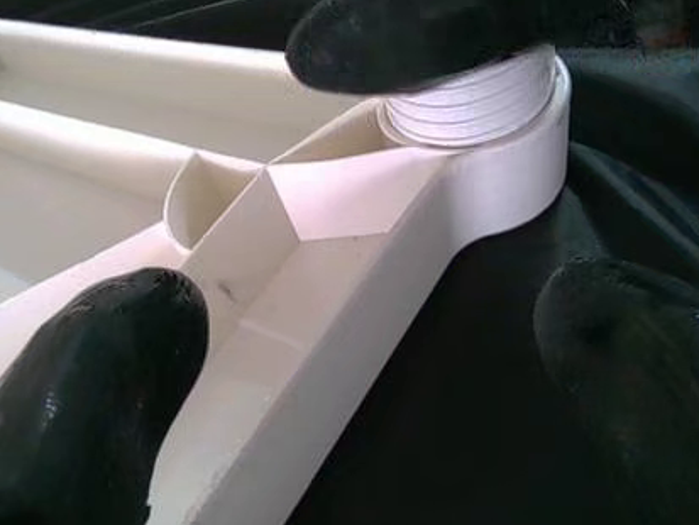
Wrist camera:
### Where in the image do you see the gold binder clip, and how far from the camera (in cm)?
I don't see the gold binder clip anywhere in the frame.

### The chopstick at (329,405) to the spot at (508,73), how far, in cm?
There isn't a chopstick in this view.

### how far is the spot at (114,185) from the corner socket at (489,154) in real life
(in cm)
~16.0 cm

